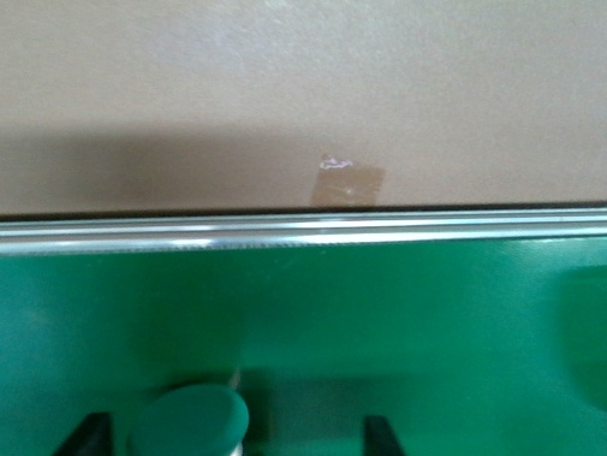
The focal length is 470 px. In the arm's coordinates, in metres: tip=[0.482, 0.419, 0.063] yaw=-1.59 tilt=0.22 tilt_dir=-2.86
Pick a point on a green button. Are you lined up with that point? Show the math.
Green button: at (190, 432)
Spot straight below the gripper: (241, 431)
Gap right in the picture ≈ -0.015 m
Gap up in the picture ≈ 0.015 m
Picture right, in the arm's axes = (cos(yaw), sin(yaw)) = (cos(-1.59), sin(-1.59)) = (-0.019, -1.000)
Picture up, in the arm's axes = (-sin(yaw), cos(yaw)) = (1.000, -0.019)
Move = gap right · picture right + gap up · picture up = -0.015 · (-0.019, -1.000) + 0.015 · (1.000, -0.019) = (0.015, 0.015) m
Goal = tip + move = (0.482, 0.419) + (0.015, 0.015) = (0.497, 0.434) m
Distance to move = √(0.015² + 0.015²) = 0.021 m
Lined up (within 0.02 m)? 0.021 ≥ 0.02, so no
